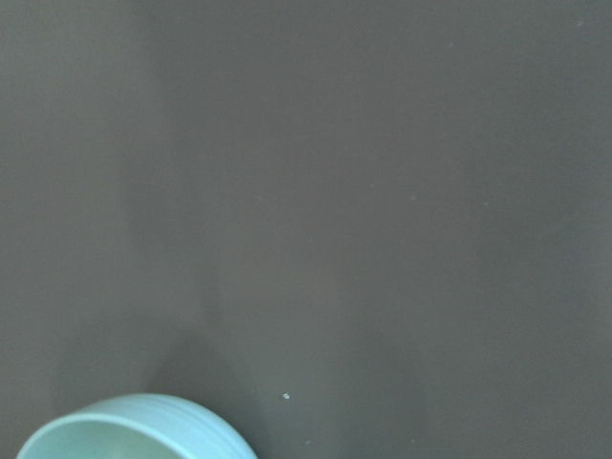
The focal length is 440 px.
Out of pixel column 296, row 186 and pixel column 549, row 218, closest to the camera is pixel column 549, row 218.
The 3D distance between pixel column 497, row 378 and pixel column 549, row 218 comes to 3 inches.
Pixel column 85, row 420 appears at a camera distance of 8 inches.
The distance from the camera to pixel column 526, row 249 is 7 inches.
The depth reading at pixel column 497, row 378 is 7 inches.
